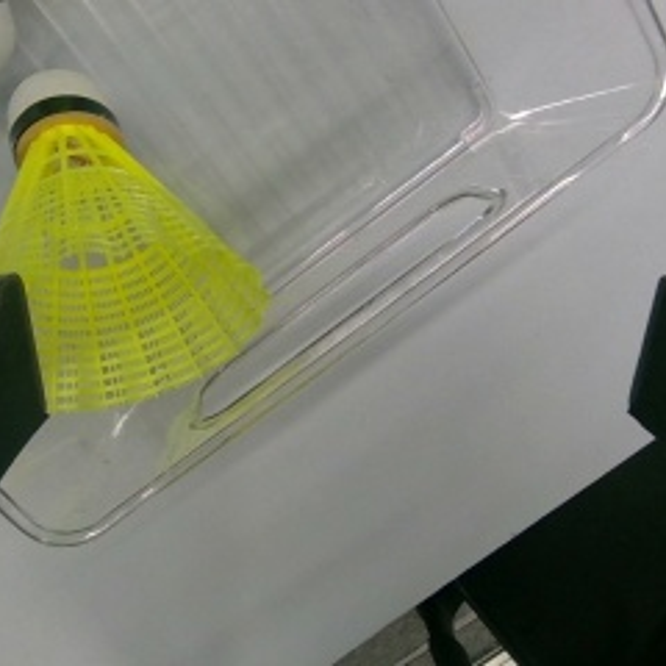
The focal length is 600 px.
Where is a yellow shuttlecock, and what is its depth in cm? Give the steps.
Position in the image: (109, 278)
Edges: (27, 78), (174, 386)
Size in the image = √((174 − 27)² + (386 − 78)²) = 341 px
Real size ≈ 8.3 cm
Depth = focal length × real size / size in the image = 600 × 8.3 / 341 = 14.6 cm
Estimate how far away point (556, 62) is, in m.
0.185
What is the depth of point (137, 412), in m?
0.196
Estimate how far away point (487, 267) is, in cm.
20.1
